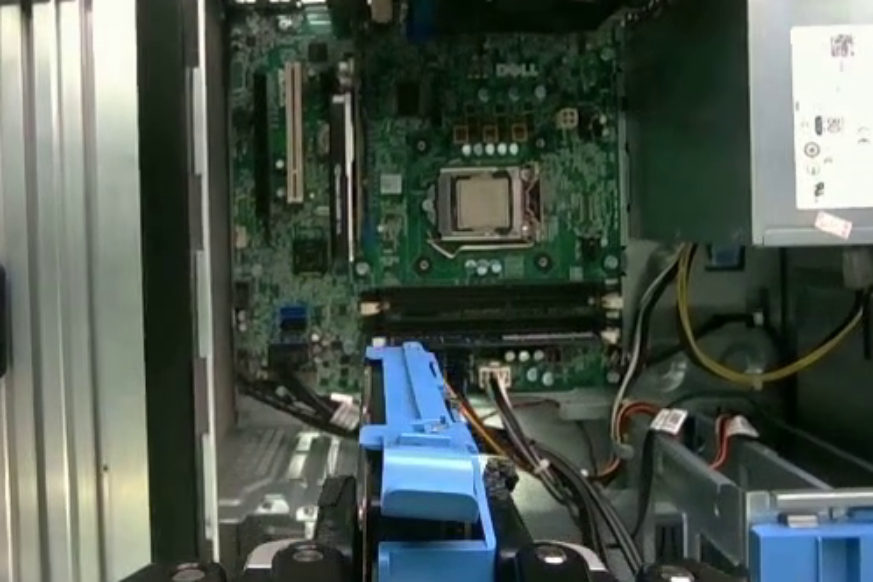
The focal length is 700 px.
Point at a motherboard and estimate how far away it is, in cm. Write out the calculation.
Position in the image: (426, 186)
Endpoints: (234, 200), (620, 197)
Span in the image = sqrt((620 - 234)**2 + (200 - 197)**2) = 386 px
Actual span ~ 24.3 cm
Depth = focal length * actual span / span in the image = 700 * 24.3 / 386 = 44.1 cm
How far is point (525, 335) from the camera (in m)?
0.427
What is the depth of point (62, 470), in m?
0.458
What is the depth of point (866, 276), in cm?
35.3
